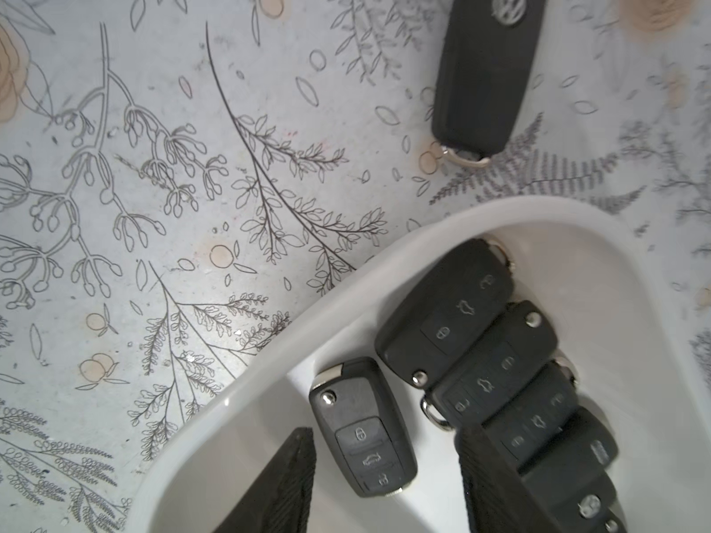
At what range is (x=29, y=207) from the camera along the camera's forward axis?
121mm

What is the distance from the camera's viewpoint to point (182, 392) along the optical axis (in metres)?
0.141

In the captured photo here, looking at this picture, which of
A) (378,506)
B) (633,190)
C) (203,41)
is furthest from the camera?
(378,506)

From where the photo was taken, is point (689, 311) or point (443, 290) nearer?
point (443, 290)

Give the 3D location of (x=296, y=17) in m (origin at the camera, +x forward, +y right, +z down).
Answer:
(0.113, -0.021, -0.086)

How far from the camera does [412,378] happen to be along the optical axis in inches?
5.00

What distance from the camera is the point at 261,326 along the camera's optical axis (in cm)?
13.7

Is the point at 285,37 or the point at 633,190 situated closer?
the point at 285,37

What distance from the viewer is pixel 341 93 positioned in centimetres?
12.0

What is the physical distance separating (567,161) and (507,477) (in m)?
0.132

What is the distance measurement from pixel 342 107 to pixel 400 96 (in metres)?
0.024

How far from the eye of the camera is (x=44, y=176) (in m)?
0.119

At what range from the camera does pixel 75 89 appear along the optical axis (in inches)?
4.49

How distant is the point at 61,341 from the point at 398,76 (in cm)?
16.9

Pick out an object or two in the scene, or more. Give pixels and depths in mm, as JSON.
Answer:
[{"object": "car key", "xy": [363, 427], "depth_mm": 130}, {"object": "loose key", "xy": [486, 73], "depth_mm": 106}]

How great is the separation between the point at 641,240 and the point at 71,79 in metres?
0.254

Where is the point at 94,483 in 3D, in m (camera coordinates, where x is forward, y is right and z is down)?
(0.146, -0.117, 0.092)

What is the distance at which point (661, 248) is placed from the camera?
5.73 inches
